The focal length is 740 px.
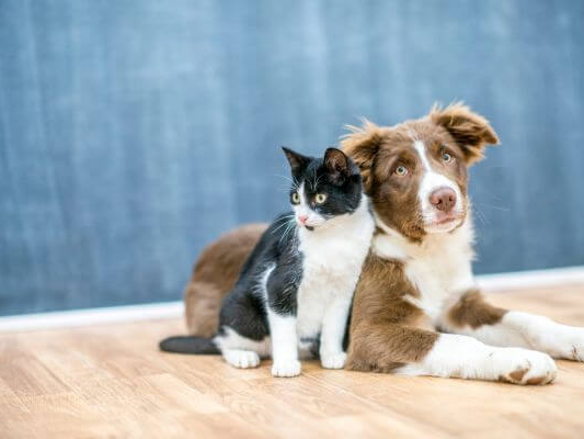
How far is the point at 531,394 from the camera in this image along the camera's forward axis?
5.45 feet

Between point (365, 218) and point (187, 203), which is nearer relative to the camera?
point (365, 218)

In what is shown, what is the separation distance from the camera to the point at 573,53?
386 centimetres

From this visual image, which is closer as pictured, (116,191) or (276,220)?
(276,220)

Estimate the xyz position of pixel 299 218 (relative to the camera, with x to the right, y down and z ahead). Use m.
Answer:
(0.02, 0.00, 2.00)

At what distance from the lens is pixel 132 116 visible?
127 inches

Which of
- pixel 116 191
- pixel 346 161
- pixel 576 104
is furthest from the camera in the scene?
pixel 576 104

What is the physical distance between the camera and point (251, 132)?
3381 mm

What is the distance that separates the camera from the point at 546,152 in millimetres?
3814

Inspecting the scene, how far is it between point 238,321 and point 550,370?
2.94ft

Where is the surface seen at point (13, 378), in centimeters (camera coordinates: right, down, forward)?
(-82, 47, 218)

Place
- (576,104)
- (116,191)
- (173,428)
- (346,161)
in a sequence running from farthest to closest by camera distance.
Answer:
(576,104) → (116,191) → (346,161) → (173,428)

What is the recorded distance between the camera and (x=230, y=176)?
3.35m

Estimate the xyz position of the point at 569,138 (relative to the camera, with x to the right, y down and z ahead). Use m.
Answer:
(1.46, -0.42, 3.85)

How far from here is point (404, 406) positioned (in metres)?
1.63

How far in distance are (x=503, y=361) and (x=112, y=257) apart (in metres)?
1.95

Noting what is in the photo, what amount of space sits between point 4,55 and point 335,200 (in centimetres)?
183

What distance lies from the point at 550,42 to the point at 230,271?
2292mm

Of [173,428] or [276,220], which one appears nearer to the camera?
[173,428]

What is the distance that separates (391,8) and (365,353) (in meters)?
2.12

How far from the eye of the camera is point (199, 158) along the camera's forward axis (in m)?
3.32

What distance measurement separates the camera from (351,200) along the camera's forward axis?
6.66 feet

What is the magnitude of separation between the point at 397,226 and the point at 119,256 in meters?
1.53
